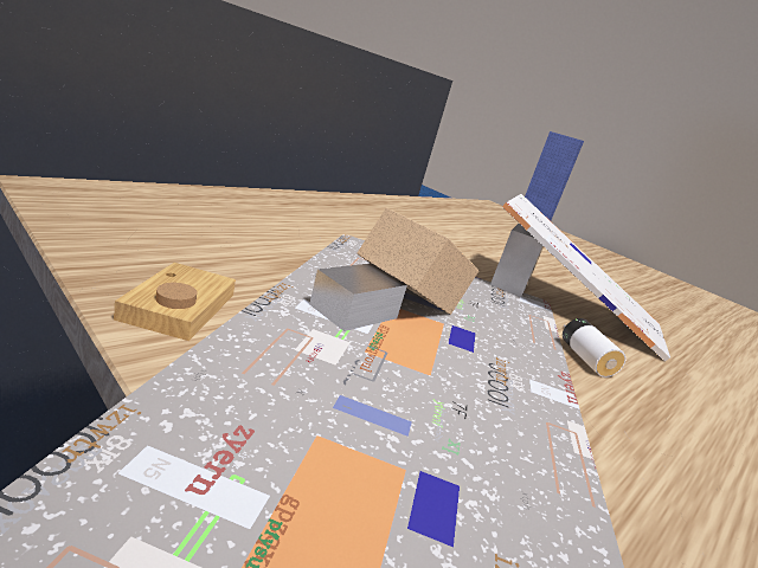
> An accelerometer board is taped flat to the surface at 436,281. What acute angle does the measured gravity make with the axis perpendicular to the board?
roughly 90 deg
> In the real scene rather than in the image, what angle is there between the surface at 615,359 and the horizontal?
roughly 84 deg
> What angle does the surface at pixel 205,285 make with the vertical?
roughly 90 deg
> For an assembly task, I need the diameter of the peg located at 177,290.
roughly 2cm
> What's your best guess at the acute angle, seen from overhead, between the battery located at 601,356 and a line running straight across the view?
roughly 79 deg
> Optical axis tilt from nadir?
roughly 68 deg
